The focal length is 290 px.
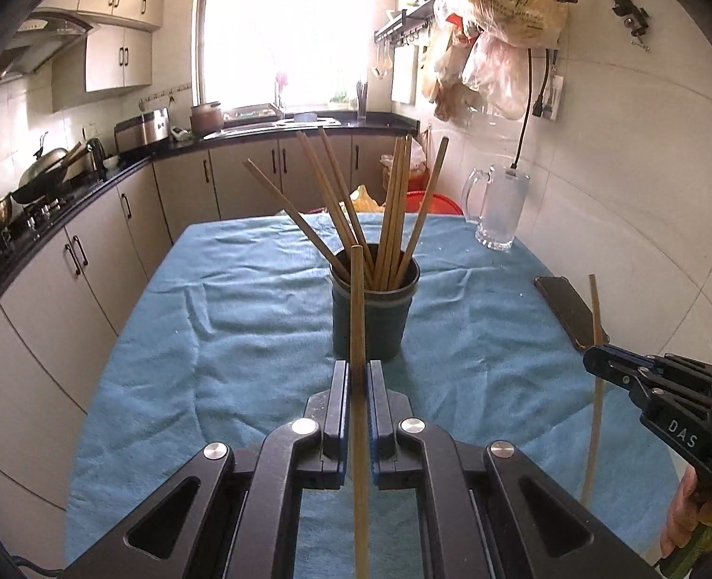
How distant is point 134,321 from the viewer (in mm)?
313

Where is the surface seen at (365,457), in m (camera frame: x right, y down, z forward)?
(0.004, 0.070, 0.106)

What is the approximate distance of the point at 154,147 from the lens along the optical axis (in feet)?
3.809

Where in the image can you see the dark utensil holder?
(367, 320)

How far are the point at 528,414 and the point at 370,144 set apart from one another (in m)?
1.393

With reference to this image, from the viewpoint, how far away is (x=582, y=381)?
0.267 meters

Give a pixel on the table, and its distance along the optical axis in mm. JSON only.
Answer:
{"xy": [230, 338], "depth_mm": 311}

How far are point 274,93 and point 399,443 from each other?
2.031m

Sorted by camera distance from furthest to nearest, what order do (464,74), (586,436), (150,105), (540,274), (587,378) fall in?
(150,105) → (464,74) → (540,274) → (587,378) → (586,436)

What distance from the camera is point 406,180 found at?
273 mm

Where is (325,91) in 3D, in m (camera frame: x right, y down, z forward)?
(-0.209, -1.349, 1.624)

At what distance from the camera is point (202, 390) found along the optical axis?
0.825 ft

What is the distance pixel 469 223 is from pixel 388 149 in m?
0.963

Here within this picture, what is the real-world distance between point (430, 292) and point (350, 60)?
1910mm

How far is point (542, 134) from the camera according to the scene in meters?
0.522

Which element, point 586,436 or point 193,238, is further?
point 193,238

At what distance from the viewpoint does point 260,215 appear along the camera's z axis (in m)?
1.499

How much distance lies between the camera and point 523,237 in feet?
2.209

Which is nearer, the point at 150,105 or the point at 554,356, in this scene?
the point at 554,356
